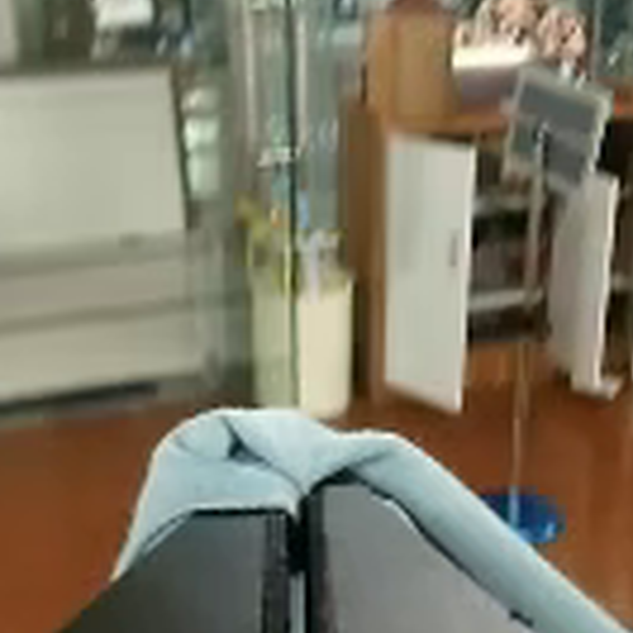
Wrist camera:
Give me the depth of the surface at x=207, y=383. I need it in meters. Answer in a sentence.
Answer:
The range from the camera to the surface at x=207, y=383 is 3.452 meters.
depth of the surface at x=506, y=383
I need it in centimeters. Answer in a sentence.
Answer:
The range from the camera to the surface at x=506, y=383 is 321.1 centimeters.
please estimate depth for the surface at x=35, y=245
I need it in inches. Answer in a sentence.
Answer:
Relative to the camera, the surface at x=35, y=245 sits at a depth of 126.3 inches.
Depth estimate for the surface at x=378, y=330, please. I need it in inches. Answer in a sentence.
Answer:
The estimated depth of the surface at x=378, y=330 from the camera is 123.7 inches.
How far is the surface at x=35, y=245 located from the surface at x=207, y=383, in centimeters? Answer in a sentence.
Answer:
Taking depth into account, the surface at x=35, y=245 and the surface at x=207, y=383 are 65.6 centimeters apart.
